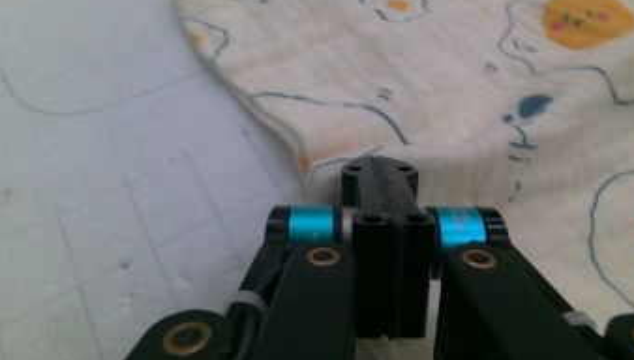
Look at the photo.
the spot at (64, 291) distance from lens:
10.9 cm
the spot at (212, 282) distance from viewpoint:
11.1 cm
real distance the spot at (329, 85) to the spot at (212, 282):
7.8 cm
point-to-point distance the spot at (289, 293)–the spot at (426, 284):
3.0 cm
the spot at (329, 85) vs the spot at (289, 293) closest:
the spot at (289, 293)
